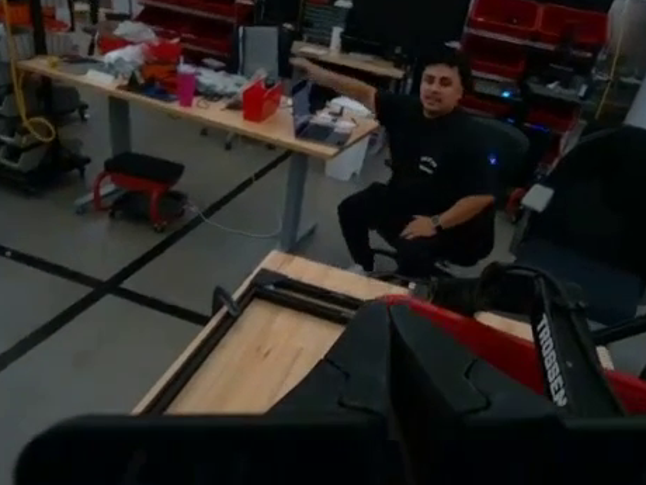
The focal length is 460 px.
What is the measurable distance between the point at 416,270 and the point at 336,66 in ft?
9.432

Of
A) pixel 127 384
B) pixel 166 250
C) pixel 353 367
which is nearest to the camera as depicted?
pixel 353 367

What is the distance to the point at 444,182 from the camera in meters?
1.762

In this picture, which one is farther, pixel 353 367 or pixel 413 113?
pixel 413 113

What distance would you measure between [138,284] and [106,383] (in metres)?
0.596

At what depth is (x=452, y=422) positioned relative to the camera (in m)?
0.059

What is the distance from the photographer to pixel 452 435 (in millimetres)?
60

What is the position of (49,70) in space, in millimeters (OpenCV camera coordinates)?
(-1325, -833, 2265)

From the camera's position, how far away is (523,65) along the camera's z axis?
3781 millimetres

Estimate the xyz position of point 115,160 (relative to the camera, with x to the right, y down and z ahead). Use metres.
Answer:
(-1.116, -0.440, 2.508)

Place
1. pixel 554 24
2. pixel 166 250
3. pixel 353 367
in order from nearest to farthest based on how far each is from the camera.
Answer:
1. pixel 353 367
2. pixel 166 250
3. pixel 554 24

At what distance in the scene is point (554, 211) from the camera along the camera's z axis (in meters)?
1.973

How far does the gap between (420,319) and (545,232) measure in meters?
2.138

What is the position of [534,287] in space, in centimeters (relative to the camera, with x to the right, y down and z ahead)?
(21.5, 4.6, 45.0)

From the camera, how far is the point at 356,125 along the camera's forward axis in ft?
7.522

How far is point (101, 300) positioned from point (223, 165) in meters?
1.715

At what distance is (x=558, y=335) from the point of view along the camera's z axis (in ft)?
1.296

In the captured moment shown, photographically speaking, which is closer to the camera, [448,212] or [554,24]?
[448,212]

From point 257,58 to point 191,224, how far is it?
4.810 feet

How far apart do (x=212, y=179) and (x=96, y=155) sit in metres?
0.787

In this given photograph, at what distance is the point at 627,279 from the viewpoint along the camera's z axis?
6.008ft

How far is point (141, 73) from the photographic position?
2268 mm

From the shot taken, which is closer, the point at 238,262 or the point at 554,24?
the point at 238,262
